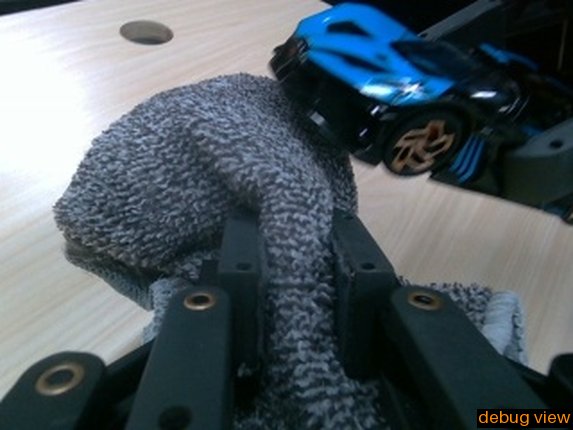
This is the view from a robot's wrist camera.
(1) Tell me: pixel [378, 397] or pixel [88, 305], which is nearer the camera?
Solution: pixel [378, 397]
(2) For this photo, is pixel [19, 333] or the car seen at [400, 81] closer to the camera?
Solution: the car seen at [400, 81]
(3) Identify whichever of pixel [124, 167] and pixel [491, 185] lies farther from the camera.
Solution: pixel [491, 185]
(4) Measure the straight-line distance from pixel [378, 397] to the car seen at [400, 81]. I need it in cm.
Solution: 7.5 centimeters
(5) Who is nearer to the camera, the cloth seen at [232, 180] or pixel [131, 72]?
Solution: the cloth seen at [232, 180]
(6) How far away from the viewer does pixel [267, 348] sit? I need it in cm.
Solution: 7.4 centimeters
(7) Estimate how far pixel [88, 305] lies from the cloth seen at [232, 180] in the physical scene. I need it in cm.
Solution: 13.2 centimeters
